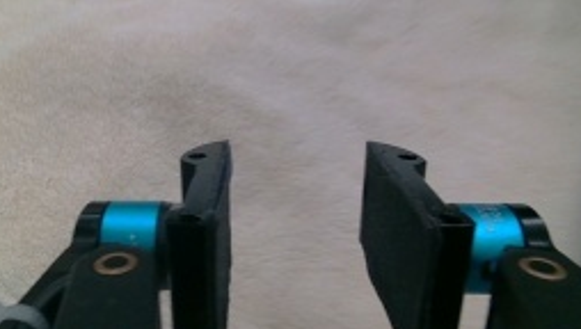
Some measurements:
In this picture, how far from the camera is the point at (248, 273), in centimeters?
Somewhere near 20.0 centimeters.
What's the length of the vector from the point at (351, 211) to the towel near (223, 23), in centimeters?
Approximately 14.3 centimeters.
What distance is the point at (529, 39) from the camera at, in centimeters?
About 28.4 centimeters from the camera.
